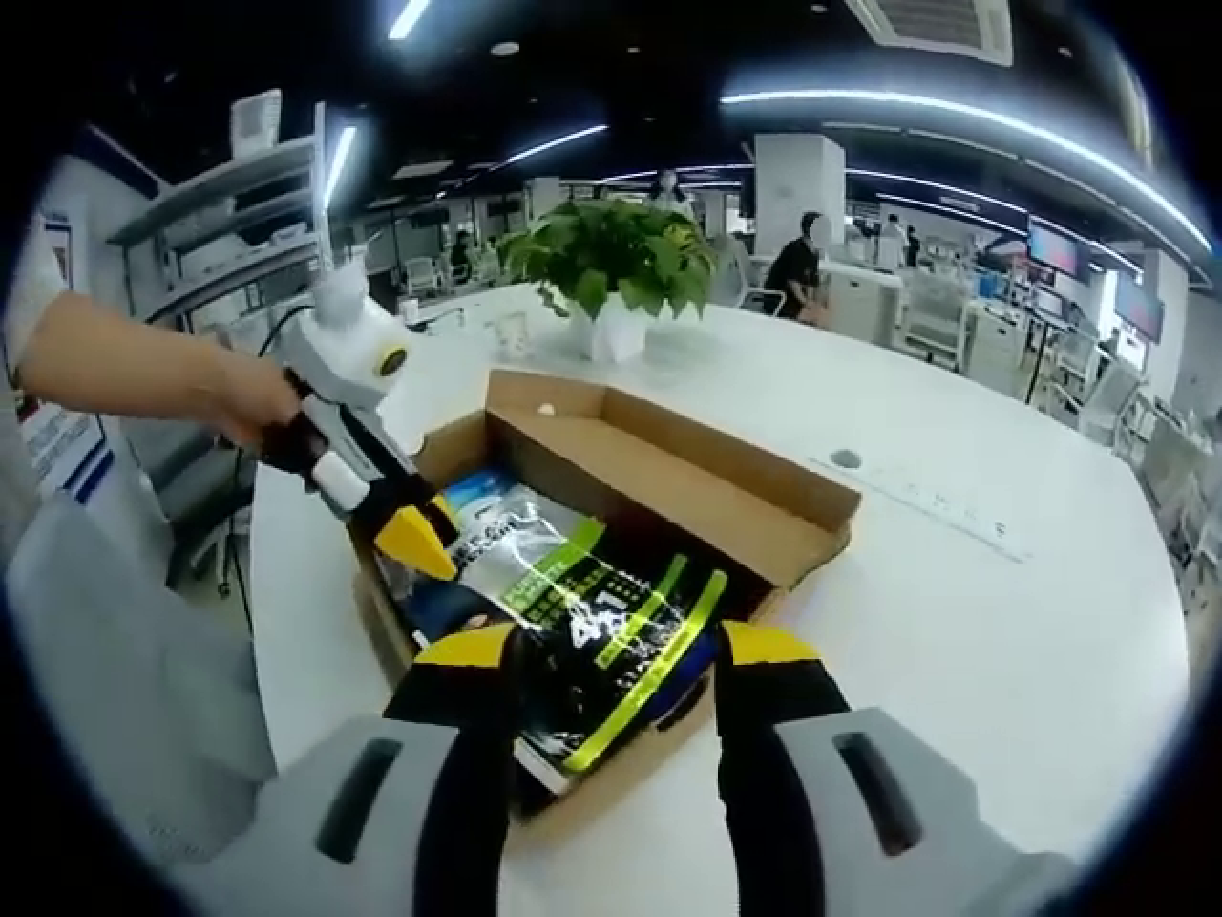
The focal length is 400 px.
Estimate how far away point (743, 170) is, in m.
4.50
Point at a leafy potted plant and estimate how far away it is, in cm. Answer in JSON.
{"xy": [621, 258], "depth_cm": 57.5}
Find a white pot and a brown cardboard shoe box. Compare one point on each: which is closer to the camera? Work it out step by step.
White pot: at (613, 339), depth ≈ 69.1 cm
Brown cardboard shoe box: at (766, 535), depth ≈ 24.2 cm
Comparison: 24.2 < 69.1
Closer to the camera: brown cardboard shoe box
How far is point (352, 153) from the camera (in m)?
3.17
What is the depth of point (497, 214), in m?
5.74
